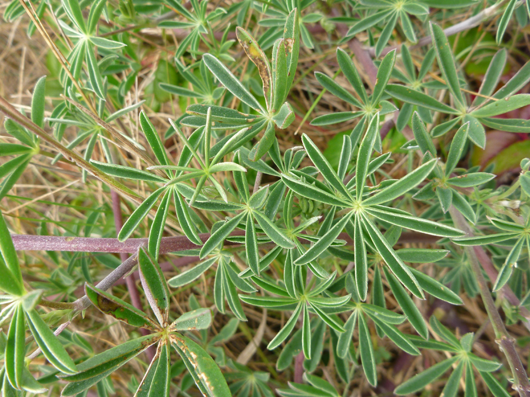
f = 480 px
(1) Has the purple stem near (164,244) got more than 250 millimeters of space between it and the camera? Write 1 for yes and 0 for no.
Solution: 0
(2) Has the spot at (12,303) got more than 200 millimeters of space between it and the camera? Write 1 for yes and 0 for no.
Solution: 0
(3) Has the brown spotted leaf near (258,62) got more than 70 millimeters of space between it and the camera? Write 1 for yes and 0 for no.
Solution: 1
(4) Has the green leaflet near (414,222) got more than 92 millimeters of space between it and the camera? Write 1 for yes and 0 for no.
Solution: 1
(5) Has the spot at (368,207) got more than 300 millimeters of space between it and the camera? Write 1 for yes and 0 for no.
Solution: 0
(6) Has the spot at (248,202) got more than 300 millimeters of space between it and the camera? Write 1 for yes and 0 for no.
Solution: 0
